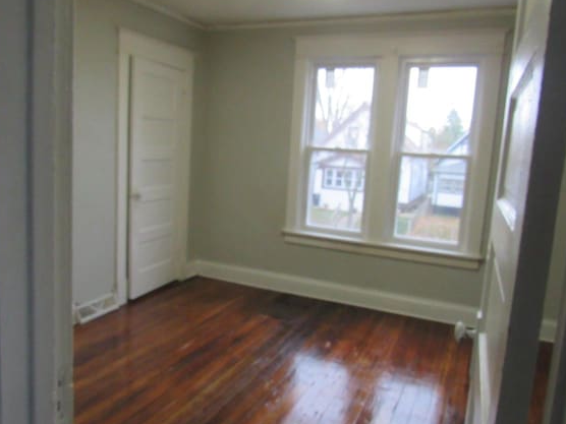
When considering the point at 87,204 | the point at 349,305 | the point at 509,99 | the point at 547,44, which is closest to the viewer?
the point at 547,44

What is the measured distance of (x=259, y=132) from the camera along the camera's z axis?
4403 mm

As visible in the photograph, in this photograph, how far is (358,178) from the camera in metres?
4.11

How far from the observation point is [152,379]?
107 inches

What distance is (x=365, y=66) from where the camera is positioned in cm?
397

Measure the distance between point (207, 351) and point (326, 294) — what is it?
4.82 ft

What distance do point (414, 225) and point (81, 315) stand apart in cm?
273

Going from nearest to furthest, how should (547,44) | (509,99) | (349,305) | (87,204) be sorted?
(547,44)
(509,99)
(87,204)
(349,305)

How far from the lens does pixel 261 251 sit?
453 cm

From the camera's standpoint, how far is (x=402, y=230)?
13.1ft

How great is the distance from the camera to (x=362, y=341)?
3433 millimetres

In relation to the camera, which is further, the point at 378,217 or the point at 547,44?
the point at 378,217

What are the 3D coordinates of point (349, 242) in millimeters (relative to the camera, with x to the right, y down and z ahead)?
(588, 270, 4121)

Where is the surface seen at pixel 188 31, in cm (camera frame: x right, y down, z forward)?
(-85, -164, 426)

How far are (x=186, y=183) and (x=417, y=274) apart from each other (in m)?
2.27

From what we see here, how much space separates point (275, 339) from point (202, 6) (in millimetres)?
2694

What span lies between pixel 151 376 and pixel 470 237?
258 centimetres

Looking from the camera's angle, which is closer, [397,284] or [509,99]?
[509,99]

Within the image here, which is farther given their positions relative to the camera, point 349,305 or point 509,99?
point 349,305

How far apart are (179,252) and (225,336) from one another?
1.39 meters

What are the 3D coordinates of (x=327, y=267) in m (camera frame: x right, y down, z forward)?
(0.40, 0.51, 4.26)

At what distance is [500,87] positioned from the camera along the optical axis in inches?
138

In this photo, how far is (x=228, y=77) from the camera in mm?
4483
